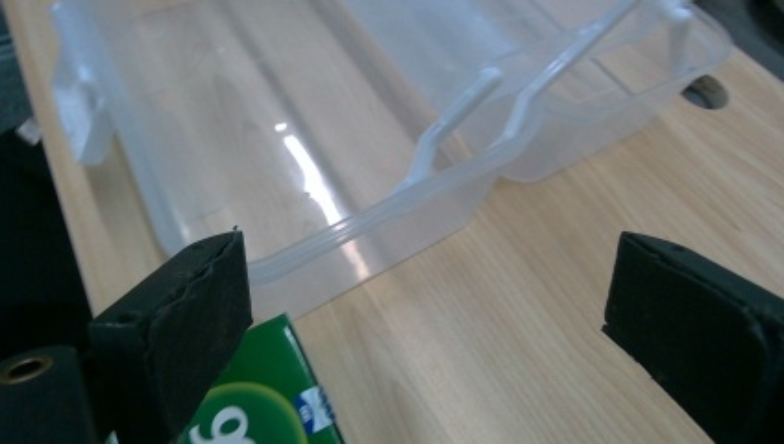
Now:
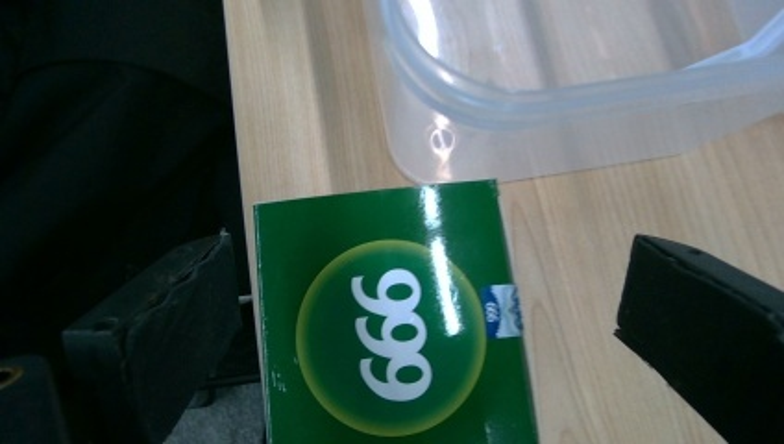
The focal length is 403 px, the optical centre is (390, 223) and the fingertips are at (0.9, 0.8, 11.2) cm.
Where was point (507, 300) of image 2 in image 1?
[315, 399]
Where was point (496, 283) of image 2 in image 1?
[305, 390]
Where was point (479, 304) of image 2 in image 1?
[294, 411]
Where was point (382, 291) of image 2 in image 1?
[216, 430]
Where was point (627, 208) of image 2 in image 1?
[440, 280]
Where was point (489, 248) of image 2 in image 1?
[291, 365]
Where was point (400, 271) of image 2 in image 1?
[227, 408]
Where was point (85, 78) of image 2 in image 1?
out of view
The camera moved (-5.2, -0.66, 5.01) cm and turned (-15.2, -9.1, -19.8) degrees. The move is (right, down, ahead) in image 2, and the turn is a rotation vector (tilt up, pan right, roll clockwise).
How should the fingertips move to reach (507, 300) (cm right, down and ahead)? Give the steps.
Same point in image 1: (315, 399)
Lens distortion: small
Without the rotation = (315, 399) rotated by (15.2, 9.1, 19.8) degrees = (349, 260)
Parallax in x = 349 - 507 = -158 px
Pixels from centre = 349 - 390 = -41 px
Depth = (focal length · move right - pixels from centre · move ahead) / parallax = (403 · (-5.2) - (-41) · 5.01) / (-158) = (-2095.6 - (-205.41)) / (-158) = -1890.19 / (-158) = 12.0 cm
Right of the camera = (x - centre x) · depth / focal length = (507 - 390) · 12.0 / 403 = 3.5 cm
Down from the camera = (y - centre y) · depth / focal length = (300 - 223) · 12.0 / 403 = 2.3 cm
From the fingertips = (right, down, depth) - fingertips = (3.5, 2.3, 12.0) - (0.9, 0.8, 11.2) = (2.6, 1.5, 0.8) cm
Between the fingers? maybe
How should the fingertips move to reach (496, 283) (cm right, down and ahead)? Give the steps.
Same point in image 1: (305, 390)
Lens distortion: small
Without the rotation = (305, 390) rotated by (15.2, 9.1, 19.8) degrees = (343, 250)
Parallax in x = 343 - 496 = -153 px
Pixels from centre = 343 - 390 = -47 px
Depth = (focal length · move right - pixels from centre · move ahead) / parallax = (403 · (-5.2) - (-47) · 5.01) / (-153) = (-2095.6 - (-235.47)) / (-153) = -1860.13 / (-153) = 12.2 cm
Right of the camera = (x - centre x) · depth / focal length = (496 - 390) · 12.2 / 403 = 3.2 cm
Down from the camera = (y - centre y) · depth / focal length = (283 - 223) · 12.2 / 403 = 1.8 cm
From the fingertips = (right, down, depth) - fingertips = (3.2, 1.8, 12.2) - (0.9, 0.8, 11.2) = (2.3, 1.0, 1.0) cm
Between the fingers? maybe
